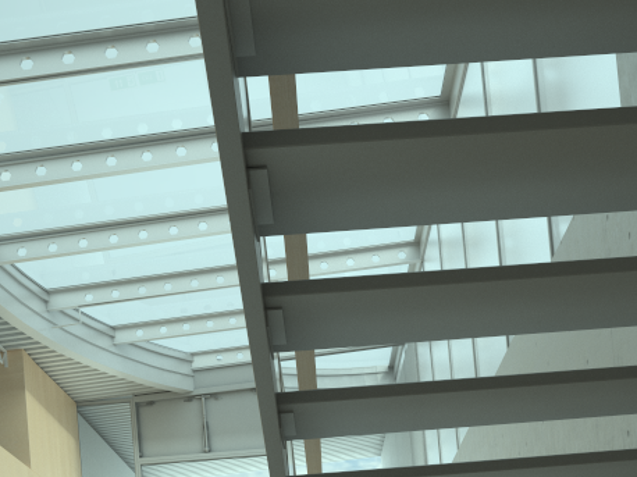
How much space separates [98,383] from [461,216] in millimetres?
13756

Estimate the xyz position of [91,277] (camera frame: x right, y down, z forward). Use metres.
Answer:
(-2.54, 0.45, 13.94)

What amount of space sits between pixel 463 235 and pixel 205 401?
295 inches

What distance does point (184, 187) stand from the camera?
39.5 feet

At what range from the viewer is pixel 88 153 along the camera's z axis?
1100 cm

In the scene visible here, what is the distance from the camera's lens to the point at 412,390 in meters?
3.57

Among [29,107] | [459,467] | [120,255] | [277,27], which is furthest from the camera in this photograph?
[120,255]

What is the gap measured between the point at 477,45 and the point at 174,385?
1448 cm

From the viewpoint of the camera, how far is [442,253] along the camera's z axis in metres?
12.3

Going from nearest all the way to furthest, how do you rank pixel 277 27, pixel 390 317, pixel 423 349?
pixel 277 27, pixel 390 317, pixel 423 349

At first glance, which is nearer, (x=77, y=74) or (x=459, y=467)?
(x=459, y=467)

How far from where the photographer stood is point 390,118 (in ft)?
37.2

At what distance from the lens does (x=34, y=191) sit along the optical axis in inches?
459

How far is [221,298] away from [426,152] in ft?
41.2

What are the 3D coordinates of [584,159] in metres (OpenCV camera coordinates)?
(0.62, -0.17, 2.94)

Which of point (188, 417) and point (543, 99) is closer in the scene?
point (543, 99)

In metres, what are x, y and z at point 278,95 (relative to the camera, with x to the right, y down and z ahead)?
(-0.11, -0.39, 3.85)

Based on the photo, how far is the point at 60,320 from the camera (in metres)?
14.4

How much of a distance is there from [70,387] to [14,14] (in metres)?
8.19

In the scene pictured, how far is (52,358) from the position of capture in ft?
49.0

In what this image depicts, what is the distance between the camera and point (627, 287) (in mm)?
3298

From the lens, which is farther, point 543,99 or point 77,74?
point 77,74

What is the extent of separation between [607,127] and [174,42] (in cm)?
692
